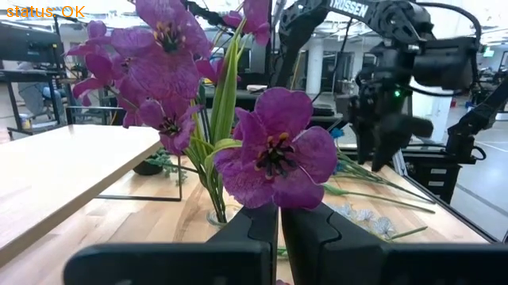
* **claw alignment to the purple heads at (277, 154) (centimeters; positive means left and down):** +0.4, -2.5
